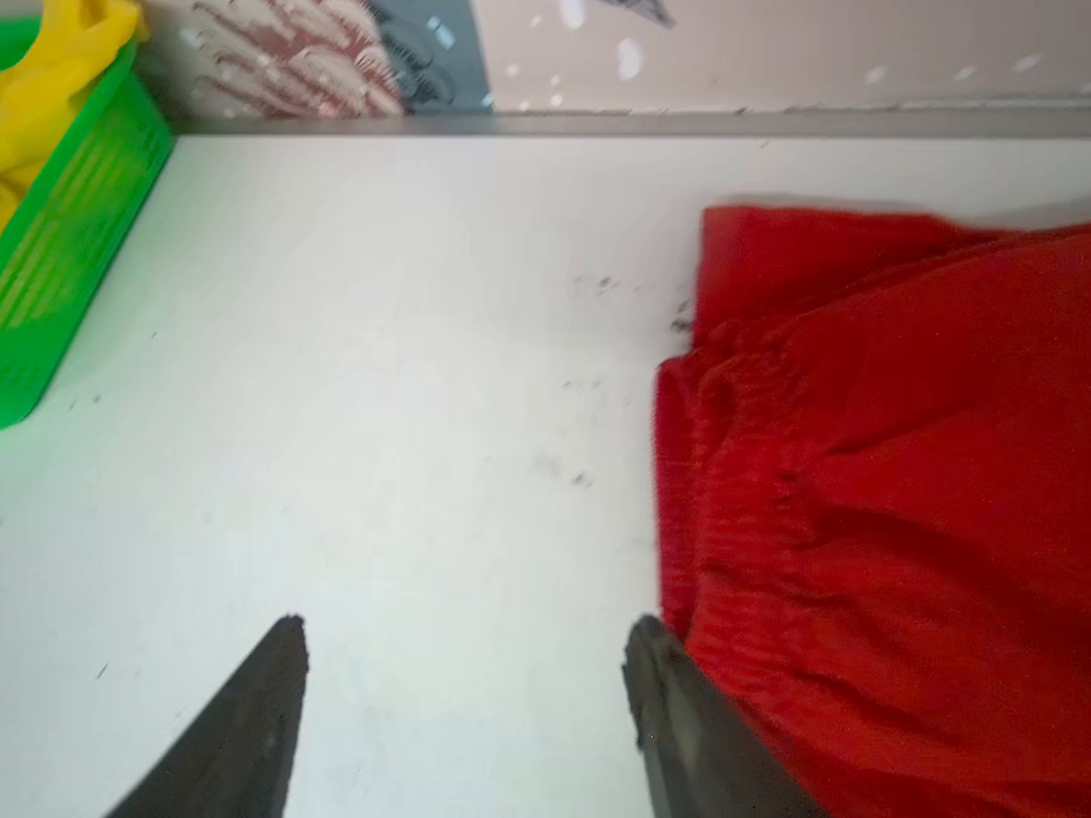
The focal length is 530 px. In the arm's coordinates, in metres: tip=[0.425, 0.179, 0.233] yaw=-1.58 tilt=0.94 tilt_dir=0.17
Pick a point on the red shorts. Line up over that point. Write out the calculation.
Red shorts: at (937, 491)
Going straight down, the gripper lands at: (559, 624)
Offset right in the picture ~ 0.182 m
Offset up in the picture ~ 0.052 m
Picture right, in the arm's axes = (cos(yaw), sin(yaw)) = (cos(-1.58), sin(-1.58)) = (-0.009, -1.000)
Picture up, in the arm's axes = (-sin(yaw), cos(yaw)) = (1.000, -0.009)
Move = offset right * picture right + offset up * picture up = 0.182 * (-0.009, -1.000) + 0.052 * (1.000, -0.009) = (0.050, -0.182) m
Target = tip + move = (0.425, 0.179) + (0.050, -0.182) = (0.475, -0.003) m
Length of the move = sqrt(0.050**2 + (-0.182)**2) = 0.189 m
Lined up already (within 0.02 m)? 0.189 >= 0.02, so no
